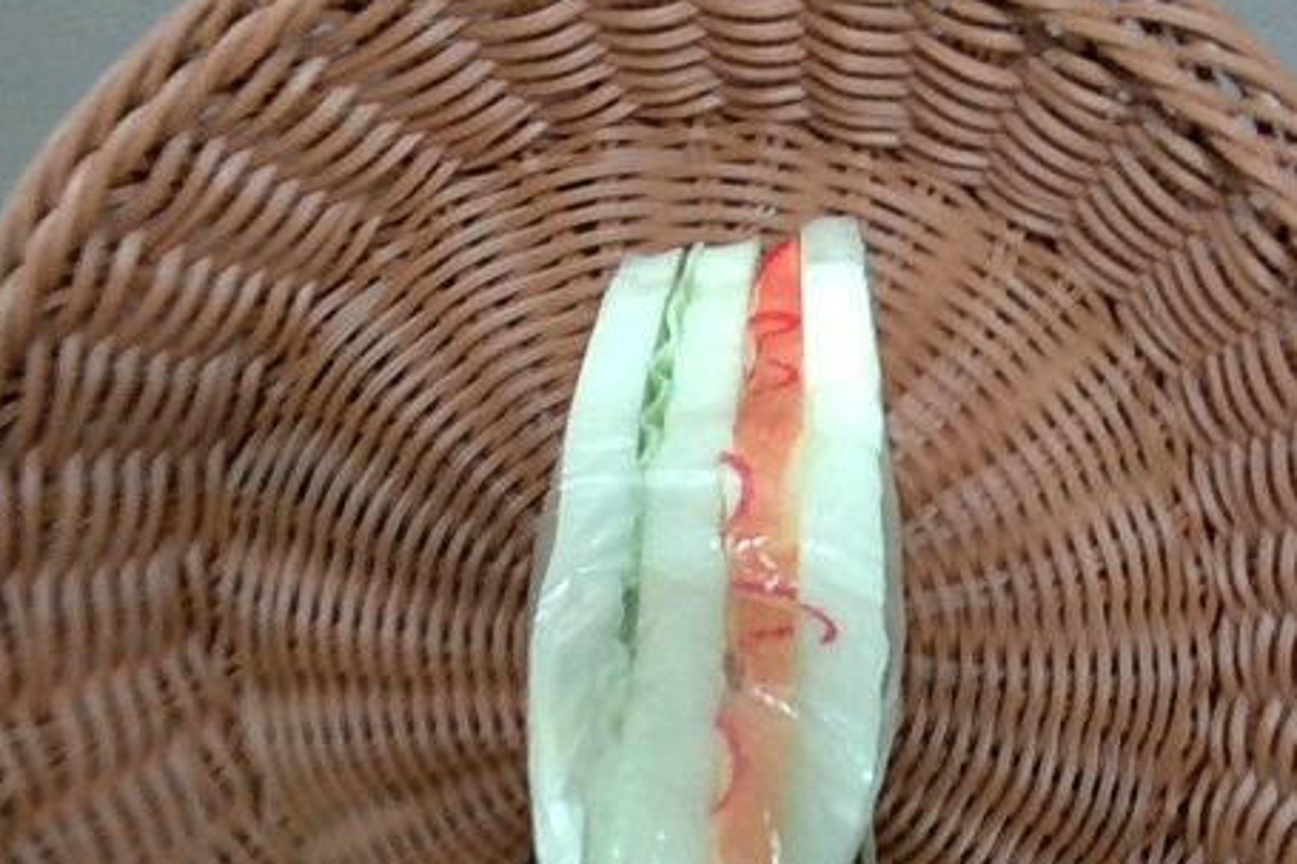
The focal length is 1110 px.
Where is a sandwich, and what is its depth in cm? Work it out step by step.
Pixel: (719, 662)
Edges: (528, 708), (896, 708)
Apparent span = 896 − 528 = 368 px
Physical span ≈ 5.2 cm
Depth = focal length × physical span / apparent span = 1110 × 5.2 / 368 = 15.7 cm
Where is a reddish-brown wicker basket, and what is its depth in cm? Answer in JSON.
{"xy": [209, 548], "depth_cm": 24.1}
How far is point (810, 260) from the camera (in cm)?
19.4
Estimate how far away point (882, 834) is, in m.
0.245
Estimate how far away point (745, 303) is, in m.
0.189
